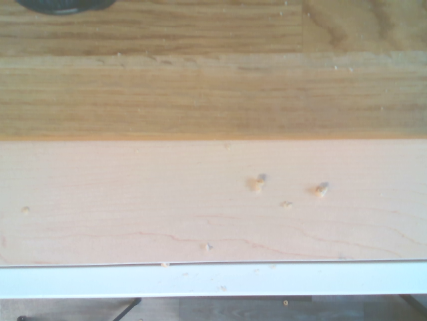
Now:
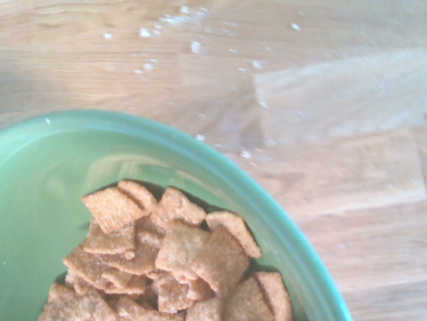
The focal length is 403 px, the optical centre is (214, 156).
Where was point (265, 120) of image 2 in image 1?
out of view
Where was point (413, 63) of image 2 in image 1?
out of view
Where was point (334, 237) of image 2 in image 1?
out of view
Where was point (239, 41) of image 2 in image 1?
out of view
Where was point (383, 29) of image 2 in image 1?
out of view
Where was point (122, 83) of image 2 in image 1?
out of view
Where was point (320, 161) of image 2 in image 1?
out of view
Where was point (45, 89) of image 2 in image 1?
out of view
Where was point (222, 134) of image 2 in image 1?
out of view
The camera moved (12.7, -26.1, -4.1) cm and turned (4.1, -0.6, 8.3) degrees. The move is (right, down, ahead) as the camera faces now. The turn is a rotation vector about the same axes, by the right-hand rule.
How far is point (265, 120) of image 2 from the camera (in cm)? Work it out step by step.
Match in image 1: out of view, so can't triangulate
Depth by eye ≈ 27.5 cm
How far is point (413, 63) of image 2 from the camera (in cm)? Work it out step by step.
Match in image 1: out of view, so can't triangulate
Depth by eye ≈ 27.1 cm
